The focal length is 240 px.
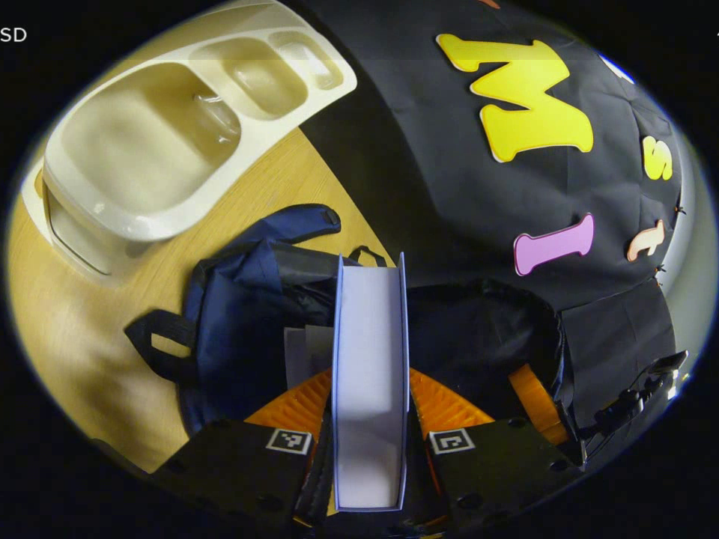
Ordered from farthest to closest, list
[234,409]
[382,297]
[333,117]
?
[333,117]
[234,409]
[382,297]

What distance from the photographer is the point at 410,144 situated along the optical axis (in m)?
0.426

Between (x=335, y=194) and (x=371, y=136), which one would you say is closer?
(x=371, y=136)

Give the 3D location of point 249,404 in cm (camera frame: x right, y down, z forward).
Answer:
(-10.4, 14.1, 17.2)

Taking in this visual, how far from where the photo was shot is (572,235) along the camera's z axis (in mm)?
525

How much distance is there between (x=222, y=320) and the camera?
17.5 centimetres

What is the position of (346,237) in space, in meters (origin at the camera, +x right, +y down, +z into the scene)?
(-0.028, -0.076, 0.499)

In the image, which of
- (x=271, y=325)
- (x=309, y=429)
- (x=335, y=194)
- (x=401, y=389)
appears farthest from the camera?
(x=335, y=194)

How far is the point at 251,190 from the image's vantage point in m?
0.283

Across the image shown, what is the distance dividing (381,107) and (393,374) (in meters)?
0.489

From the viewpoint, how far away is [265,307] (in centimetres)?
22.6

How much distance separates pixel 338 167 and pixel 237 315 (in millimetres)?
435

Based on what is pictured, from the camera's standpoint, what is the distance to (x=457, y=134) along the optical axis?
0.398 metres

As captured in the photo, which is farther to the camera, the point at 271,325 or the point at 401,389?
the point at 271,325

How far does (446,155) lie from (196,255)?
0.499 m

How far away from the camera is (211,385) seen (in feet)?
0.476

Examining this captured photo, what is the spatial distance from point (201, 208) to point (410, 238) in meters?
0.627

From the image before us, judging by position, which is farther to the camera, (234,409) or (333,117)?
(333,117)

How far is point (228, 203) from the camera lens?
24.8 cm

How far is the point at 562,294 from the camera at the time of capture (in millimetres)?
716

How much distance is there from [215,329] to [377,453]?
0.158m

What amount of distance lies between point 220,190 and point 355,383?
0.379 feet

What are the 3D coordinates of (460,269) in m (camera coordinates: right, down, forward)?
(0.332, 0.001, 0.736)
